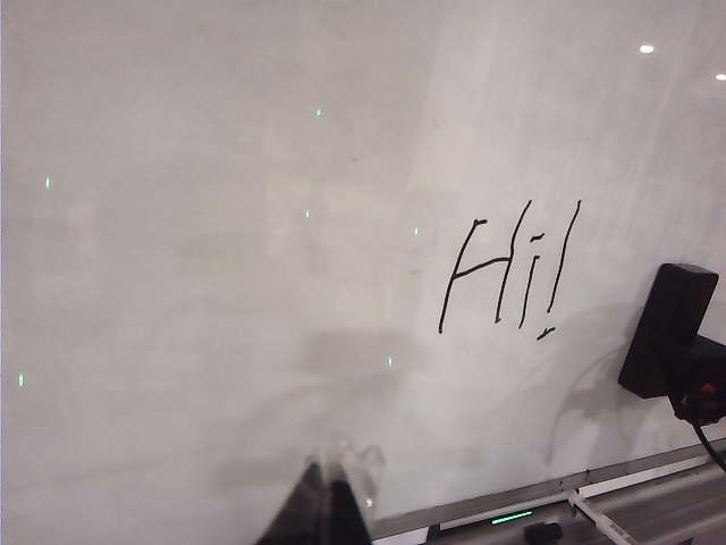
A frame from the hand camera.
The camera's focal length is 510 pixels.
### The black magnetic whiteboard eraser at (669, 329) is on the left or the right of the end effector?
right

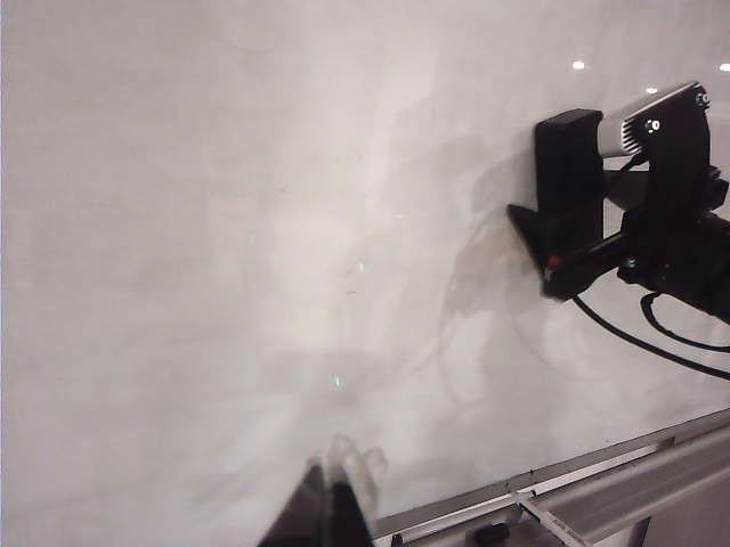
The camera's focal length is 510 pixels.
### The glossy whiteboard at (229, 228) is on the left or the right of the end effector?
left

